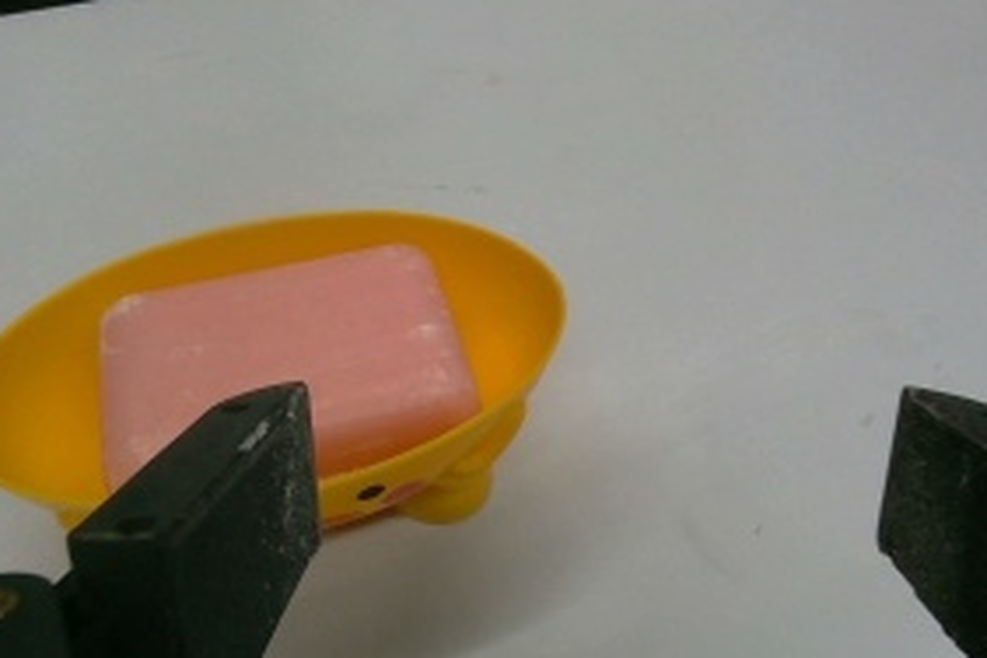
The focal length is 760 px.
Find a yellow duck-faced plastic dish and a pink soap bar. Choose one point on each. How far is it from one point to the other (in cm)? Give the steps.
Yellow duck-faced plastic dish: at (22, 411), depth ~ 16.1 cm
Pink soap bar: at (337, 323), depth ~ 16.7 cm
Gap in the image plane ~ 6.9 cm
Depth gap = 16.7 - 16.1 = 0.6 cm
Distance = sqrt(gap in the image plane**2 + depth gap**2) = sqrt(6.9**2 + 0.6**2) = 6.9 cm
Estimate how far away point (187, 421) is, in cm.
15.1
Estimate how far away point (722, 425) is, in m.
0.226
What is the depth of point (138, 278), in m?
0.175
